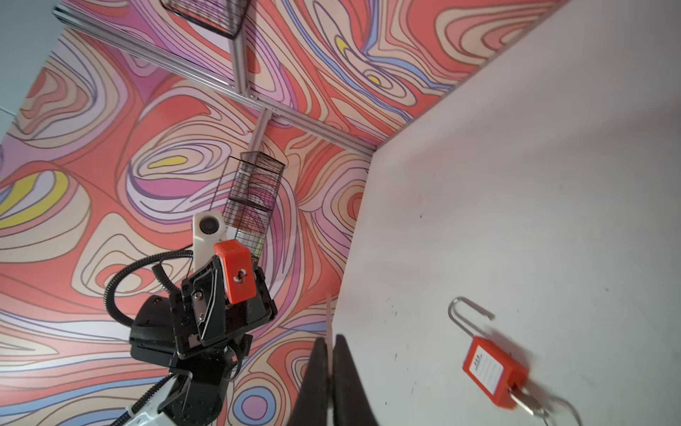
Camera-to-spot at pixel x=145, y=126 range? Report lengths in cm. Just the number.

68.4

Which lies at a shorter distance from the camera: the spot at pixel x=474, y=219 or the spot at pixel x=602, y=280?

spot at pixel x=602, y=280

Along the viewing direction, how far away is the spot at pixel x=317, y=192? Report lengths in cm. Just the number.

79.8

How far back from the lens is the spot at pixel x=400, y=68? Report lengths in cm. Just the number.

51.1

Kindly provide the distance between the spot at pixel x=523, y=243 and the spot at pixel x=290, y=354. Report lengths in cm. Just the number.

68.2

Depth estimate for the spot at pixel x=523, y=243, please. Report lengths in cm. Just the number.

25.7

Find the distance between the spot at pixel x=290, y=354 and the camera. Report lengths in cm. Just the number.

72.5

